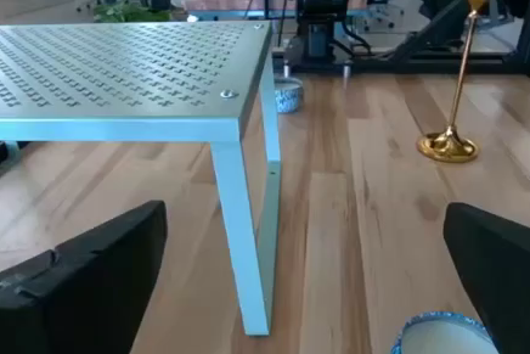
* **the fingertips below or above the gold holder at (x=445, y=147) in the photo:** below
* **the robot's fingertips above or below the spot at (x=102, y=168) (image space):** below
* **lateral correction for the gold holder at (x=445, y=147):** right
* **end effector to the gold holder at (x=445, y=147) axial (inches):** 12.9
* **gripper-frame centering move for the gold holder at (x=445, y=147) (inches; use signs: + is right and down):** 7.3, 3.3
